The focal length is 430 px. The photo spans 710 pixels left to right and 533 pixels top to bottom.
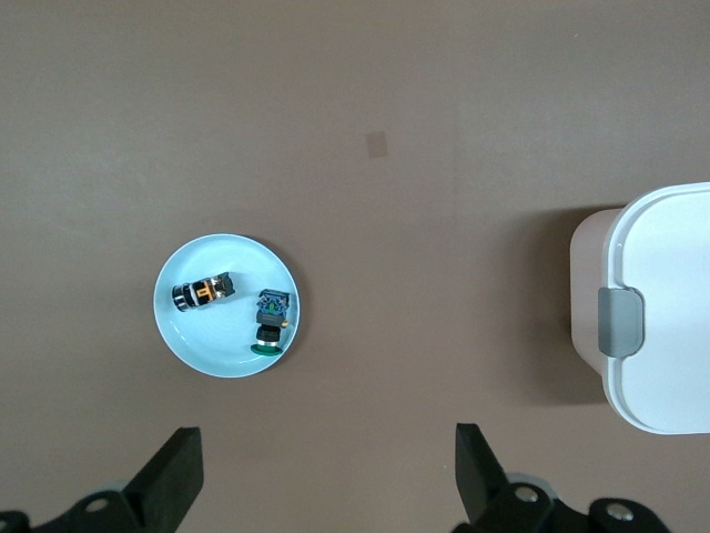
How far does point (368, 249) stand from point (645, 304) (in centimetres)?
29.7

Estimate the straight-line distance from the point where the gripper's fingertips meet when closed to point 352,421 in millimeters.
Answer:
430

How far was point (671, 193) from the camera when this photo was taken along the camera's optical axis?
14.68 inches

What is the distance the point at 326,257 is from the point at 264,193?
0.361ft

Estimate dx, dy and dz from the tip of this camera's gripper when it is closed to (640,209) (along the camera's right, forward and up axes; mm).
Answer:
(261, 215, 117)

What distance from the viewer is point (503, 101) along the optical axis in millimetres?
512

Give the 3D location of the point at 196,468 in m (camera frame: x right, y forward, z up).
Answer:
(-0.056, 0.147, -0.068)

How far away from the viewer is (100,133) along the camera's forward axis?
529 millimetres

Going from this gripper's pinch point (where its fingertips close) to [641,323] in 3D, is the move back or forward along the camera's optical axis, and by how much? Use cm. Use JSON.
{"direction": "forward", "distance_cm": 22.1}

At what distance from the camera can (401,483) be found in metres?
0.583

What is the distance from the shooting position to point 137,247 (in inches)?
21.58

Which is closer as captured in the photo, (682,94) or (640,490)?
(682,94)

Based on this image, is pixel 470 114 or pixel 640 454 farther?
pixel 640 454

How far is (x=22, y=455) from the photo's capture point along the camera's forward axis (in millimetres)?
592

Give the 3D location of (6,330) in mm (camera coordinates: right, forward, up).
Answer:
(-469, 568, -78)

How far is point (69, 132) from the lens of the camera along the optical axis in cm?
53.0

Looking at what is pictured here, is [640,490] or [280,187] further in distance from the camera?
[640,490]

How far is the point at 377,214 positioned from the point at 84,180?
1.220ft

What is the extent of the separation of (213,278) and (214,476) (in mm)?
284

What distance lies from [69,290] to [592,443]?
0.721 m

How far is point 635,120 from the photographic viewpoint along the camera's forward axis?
1.674 ft

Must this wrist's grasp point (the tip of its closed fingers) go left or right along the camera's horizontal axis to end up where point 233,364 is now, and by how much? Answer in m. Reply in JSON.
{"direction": "left", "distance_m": 0.152}

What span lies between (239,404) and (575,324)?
0.443 metres

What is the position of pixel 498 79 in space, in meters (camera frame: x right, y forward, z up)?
(0.167, 0.508, 0.228)

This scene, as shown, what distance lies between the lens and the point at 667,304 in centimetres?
38.3
